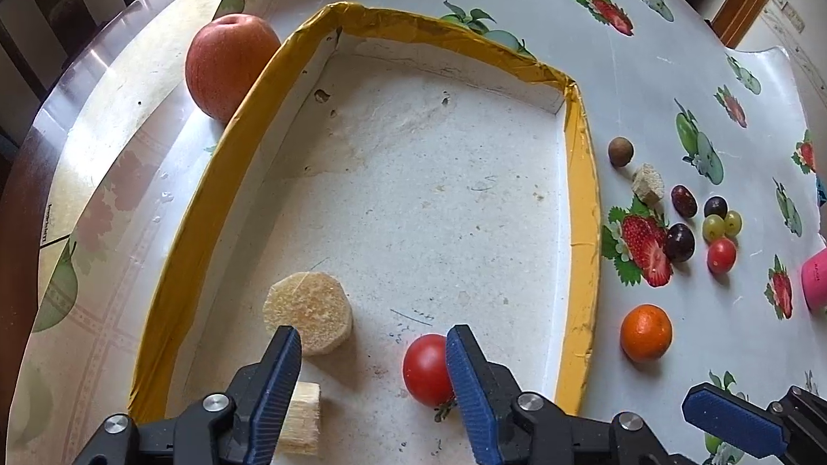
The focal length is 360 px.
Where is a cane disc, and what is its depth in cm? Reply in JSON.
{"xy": [307, 306], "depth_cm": 14.8}
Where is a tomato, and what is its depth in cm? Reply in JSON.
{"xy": [427, 369], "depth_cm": 14.3}
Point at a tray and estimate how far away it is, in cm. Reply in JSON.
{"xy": [582, 234], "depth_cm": 17.0}
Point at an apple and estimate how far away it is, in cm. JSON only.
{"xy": [232, 64], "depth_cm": 17.6}
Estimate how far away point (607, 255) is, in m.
0.20
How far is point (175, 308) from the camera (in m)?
0.14
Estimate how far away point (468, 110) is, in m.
0.23
